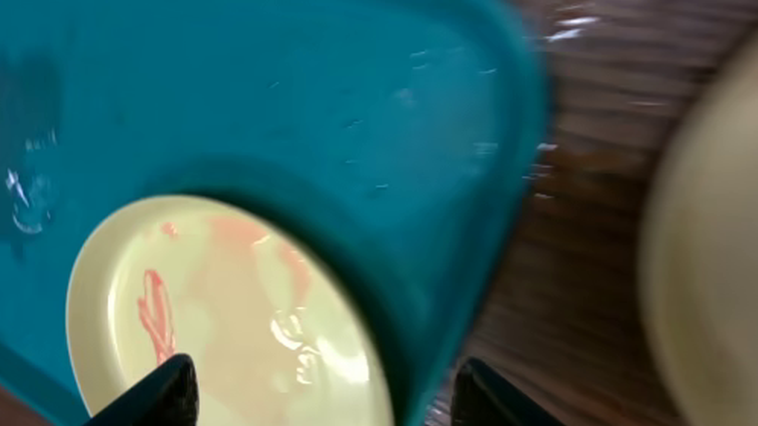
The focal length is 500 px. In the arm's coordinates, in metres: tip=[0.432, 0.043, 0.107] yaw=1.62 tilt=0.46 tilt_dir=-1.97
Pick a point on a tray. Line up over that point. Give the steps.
Tray: pixel (291, 76)
Spot straight below the gripper: (440, 232)
Gap right in the image ~ -0.066 m
Gap up in the image ~ 0.058 m
Image right, in the arm's axes = (cos(yaw), sin(yaw)) = (cos(1.62), sin(1.62)) = (-0.049, 0.999)
Image up, in the arm's axes = (-sin(yaw), cos(yaw)) = (-0.999, -0.049)
Move = gap right * image right + gap up * image up = -0.066 * (-0.049, 0.999) + 0.058 * (-0.999, -0.049) = (-0.055, -0.069) m
Goal = tip + move = (0.432, 0.043) + (-0.055, -0.069) = (0.377, -0.026) m
Length of the move = sqrt((-0.055)**2 + (-0.069)**2) = 0.088 m
Lined up already (within 0.02 m)? 0.088 >= 0.02, so no
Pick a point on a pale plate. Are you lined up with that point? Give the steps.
Pale plate: pixel (197, 285)
Spot straight below the gripper: (440, 232)
Gap right in the image ~ -0.122 m
Gap up in the image ~ -0.045 m
Image right, in the arm's axes = (cos(yaw), sin(yaw)) = (cos(1.62), sin(1.62)) = (-0.049, 0.999)
Image up, in the arm's axes = (-sin(yaw), cos(yaw)) = (-0.999, -0.049)
Move = gap right * image right + gap up * image up = -0.122 * (-0.049, 0.999) + (-0.045) * (-0.999, -0.049) = (0.051, -0.120) m
Goal = tip + move = (0.432, 0.043) + (0.051, -0.120) = (0.483, -0.077) m
Length of the move = sqrt(0.051**2 + (-0.120)**2) = 0.130 m
Lined up (within 0.02 m)? 0.130 >= 0.02, so no
